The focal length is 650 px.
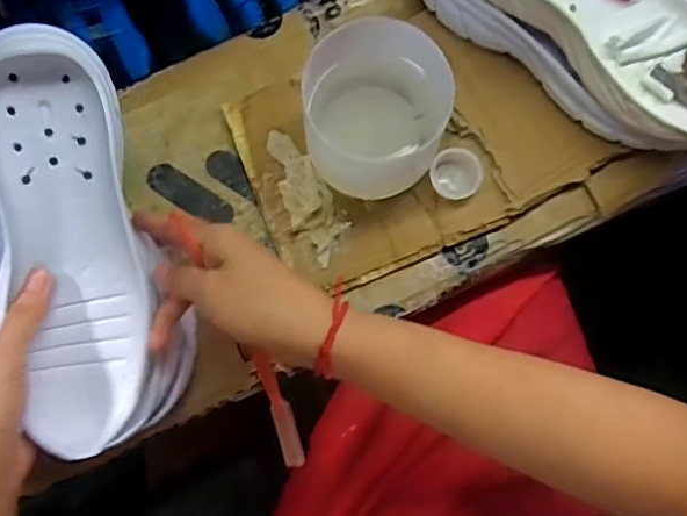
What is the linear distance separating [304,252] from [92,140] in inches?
6.35

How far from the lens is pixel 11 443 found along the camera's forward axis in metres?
0.34

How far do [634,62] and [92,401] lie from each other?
416 millimetres

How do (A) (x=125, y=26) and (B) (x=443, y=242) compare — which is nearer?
(B) (x=443, y=242)

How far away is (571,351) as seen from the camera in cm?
49.6

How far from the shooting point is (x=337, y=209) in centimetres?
46.3

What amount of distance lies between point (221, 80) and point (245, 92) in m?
0.02

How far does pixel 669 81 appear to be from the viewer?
44.9 centimetres

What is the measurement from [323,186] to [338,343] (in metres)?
0.16

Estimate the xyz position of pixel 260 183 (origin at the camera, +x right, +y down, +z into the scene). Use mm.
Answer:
(-61, -55, 471)

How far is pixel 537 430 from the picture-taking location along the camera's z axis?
324 mm

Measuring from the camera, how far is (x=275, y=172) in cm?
47.0

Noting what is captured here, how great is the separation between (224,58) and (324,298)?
0.25 metres

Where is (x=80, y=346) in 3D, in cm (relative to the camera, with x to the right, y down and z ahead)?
(-15.8, 5.3, 38.2)

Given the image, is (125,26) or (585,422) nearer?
(585,422)

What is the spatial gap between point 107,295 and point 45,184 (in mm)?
73

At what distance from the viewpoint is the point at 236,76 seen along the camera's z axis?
49.2 cm

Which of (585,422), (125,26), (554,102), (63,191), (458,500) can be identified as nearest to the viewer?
(585,422)

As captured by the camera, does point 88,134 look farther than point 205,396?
No

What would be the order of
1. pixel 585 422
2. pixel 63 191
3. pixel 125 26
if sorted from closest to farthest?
pixel 585 422 → pixel 63 191 → pixel 125 26

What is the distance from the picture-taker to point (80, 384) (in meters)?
0.38

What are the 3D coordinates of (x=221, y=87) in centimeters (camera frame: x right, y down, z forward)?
(-9.3, -12.9, 48.8)

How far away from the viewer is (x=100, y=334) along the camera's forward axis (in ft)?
1.25
